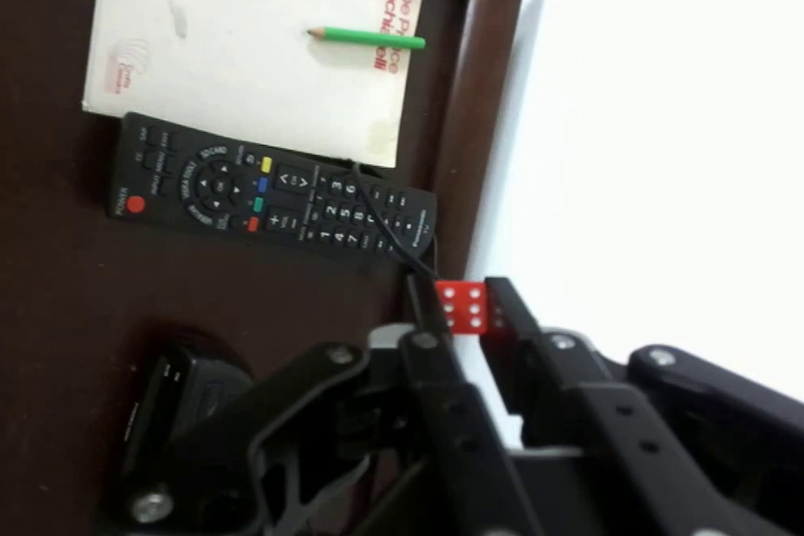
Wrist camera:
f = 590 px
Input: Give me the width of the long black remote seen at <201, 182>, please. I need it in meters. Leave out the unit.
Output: 0.050
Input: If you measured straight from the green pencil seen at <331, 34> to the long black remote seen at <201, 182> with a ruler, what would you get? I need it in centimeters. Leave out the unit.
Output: 11.7
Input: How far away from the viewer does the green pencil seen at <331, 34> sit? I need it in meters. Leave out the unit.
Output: 0.338
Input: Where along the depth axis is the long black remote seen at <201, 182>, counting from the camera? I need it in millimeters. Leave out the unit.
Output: 296
